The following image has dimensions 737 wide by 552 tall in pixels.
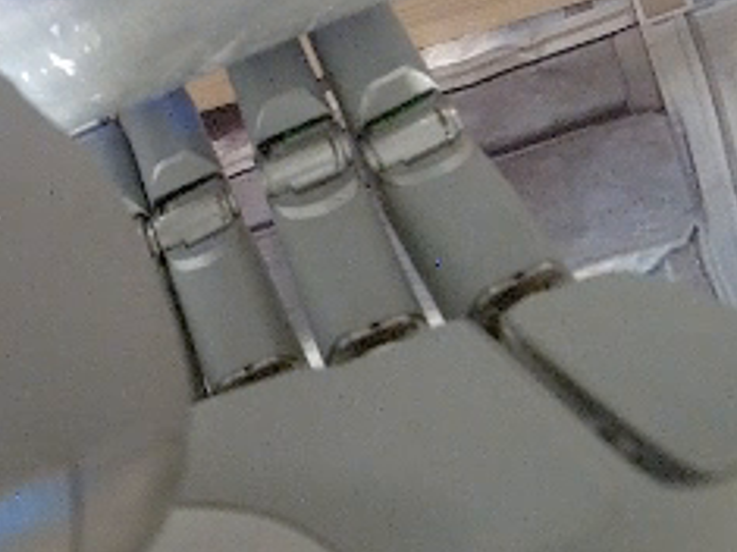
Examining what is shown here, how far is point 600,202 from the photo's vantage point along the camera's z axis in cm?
48.9

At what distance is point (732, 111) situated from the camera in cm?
47.4

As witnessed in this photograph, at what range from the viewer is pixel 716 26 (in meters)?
0.475

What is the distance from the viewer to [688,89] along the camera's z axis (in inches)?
18.81

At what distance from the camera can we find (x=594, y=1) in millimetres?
495

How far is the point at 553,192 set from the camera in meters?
0.498

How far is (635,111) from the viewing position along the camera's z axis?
19.12 inches

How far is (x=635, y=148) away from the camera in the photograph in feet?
1.592
